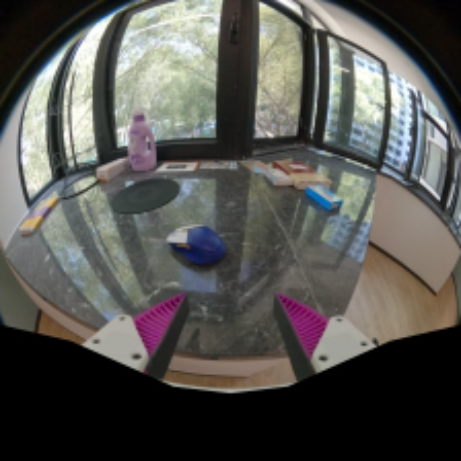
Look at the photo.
<question>If this image loads line by line from the bottom up, which of the pink bottle at pixel [140, 159] or the mouse at pixel [198, 243] appears on screen first?
A: the mouse
B: the pink bottle</question>
<answer>A</answer>
<question>Is it false that the mouse at pixel [198, 243] is closer to the camera than the pink bottle at pixel [140, 159]?
A: no
B: yes</question>
<answer>A</answer>
